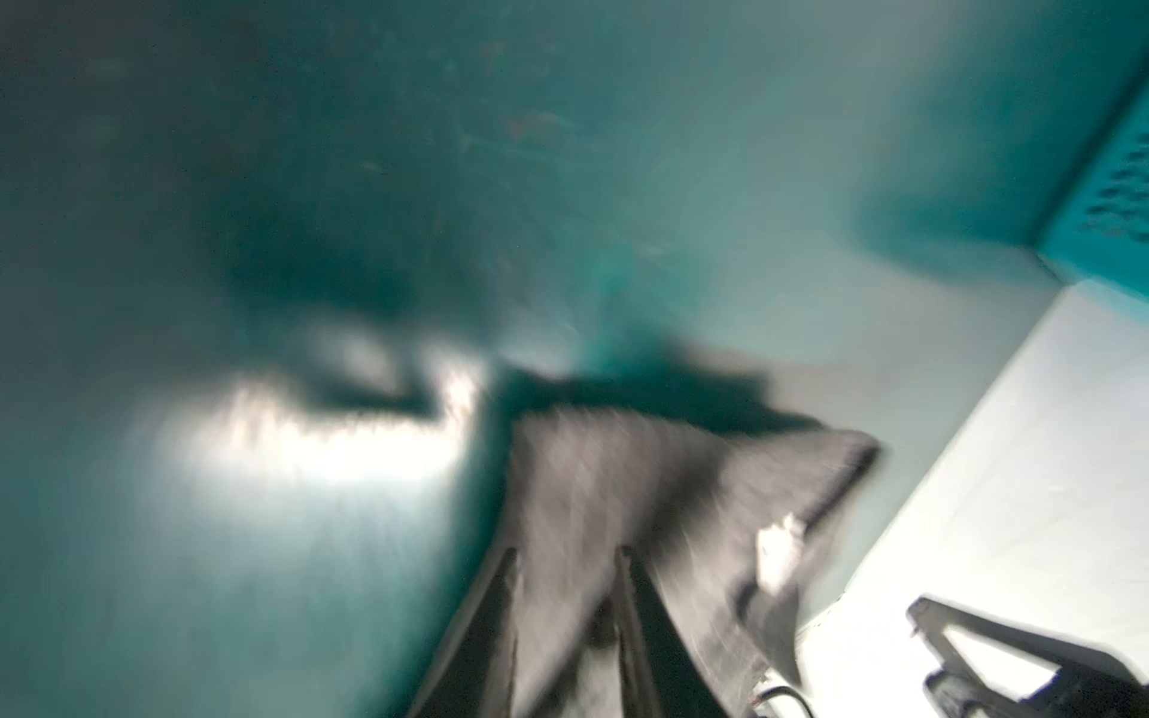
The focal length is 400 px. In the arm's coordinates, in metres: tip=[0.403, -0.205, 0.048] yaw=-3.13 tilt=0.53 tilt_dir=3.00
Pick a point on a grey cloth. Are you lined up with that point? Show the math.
Grey cloth: at (672, 489)
Going straight down, the gripper lands at: (528, 514)
Error right in the image ≈ 0.045 m
Error up in the image ≈ -0.009 m, after correcting for the viewing angle (in raw pixels, the point is above the landing spot)
Image right, in the arm's axes = (cos(yaw), sin(yaw)) = (cos(-3.13), sin(-3.13)) = (-1.000, -0.012)
Image up, in the arm's axes = (-sin(yaw), cos(yaw)) = (0.012, -1.000)
Move = error right × image right + error up × image up = 0.045 × (-1.000, -0.012) + (-0.009) × (0.012, -1.000) = (-0.045, 0.008) m
New position = tip + move = (0.403, -0.205) + (-0.045, 0.008) = (0.358, -0.197) m
Length of the move = √((-0.045)² + 0.008²) = 0.046 m
Lined up (within 0.02 m)? 0.046 ≥ 0.02, so no
